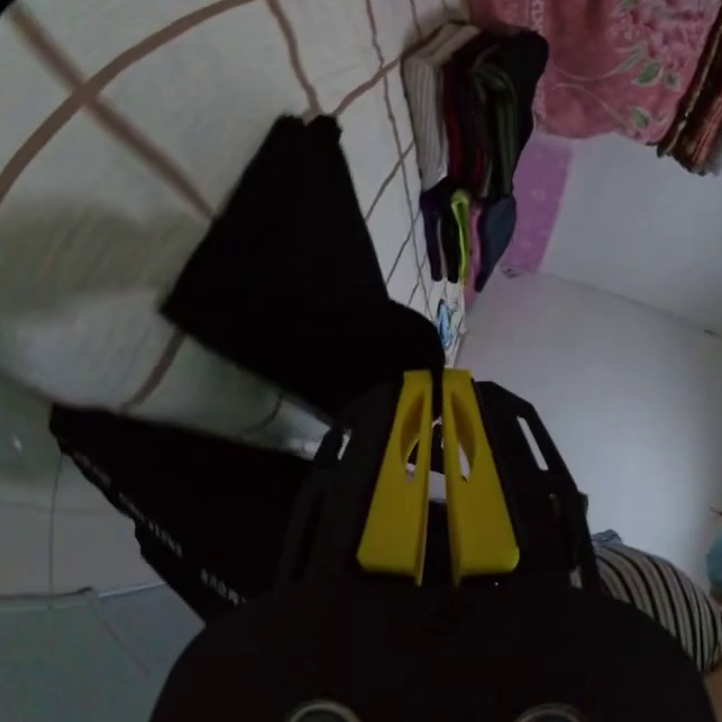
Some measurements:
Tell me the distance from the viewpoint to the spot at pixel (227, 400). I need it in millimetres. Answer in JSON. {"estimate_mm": 379}
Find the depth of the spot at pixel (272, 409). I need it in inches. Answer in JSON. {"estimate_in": 18.5}
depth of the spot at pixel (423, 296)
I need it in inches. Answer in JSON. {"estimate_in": 44.5}
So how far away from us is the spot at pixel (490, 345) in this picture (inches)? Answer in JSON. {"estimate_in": 92.6}
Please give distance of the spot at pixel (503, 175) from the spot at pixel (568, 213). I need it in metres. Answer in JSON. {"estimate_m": 1.674}
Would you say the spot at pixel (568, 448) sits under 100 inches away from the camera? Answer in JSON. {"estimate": true}
